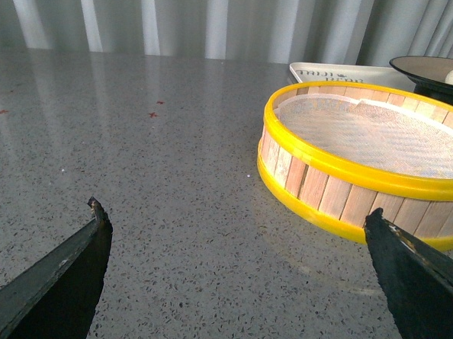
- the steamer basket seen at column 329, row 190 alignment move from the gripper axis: 87 millimetres to the right / 71 millimetres down
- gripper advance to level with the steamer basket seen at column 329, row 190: 119 millimetres
